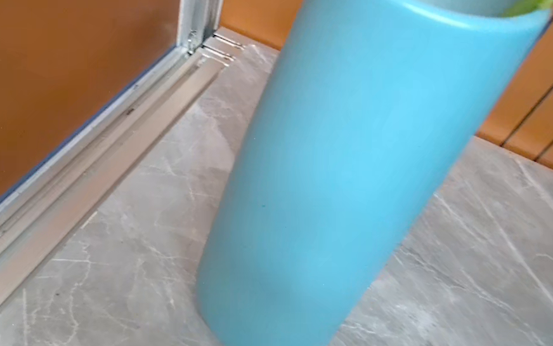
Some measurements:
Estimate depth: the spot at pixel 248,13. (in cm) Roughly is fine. Approx. 56 cm.
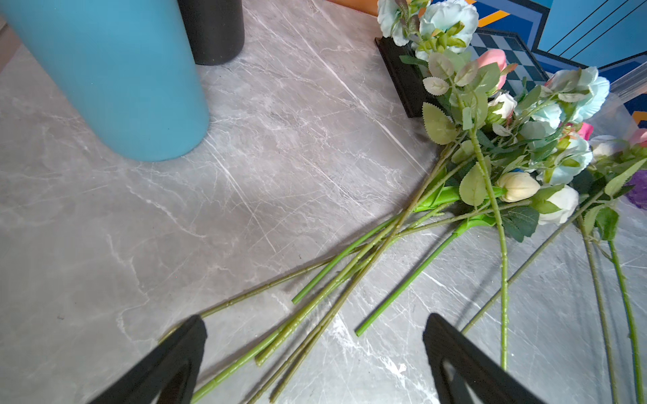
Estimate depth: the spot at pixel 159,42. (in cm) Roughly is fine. Approx. 15 cm.
